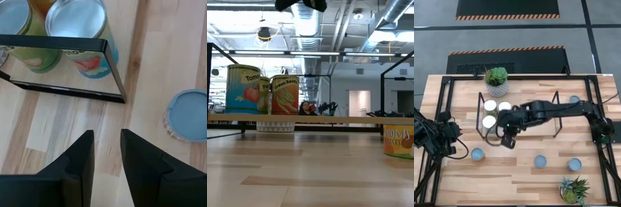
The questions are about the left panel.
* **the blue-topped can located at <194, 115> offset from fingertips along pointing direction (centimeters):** 11.7
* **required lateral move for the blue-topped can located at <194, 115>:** right
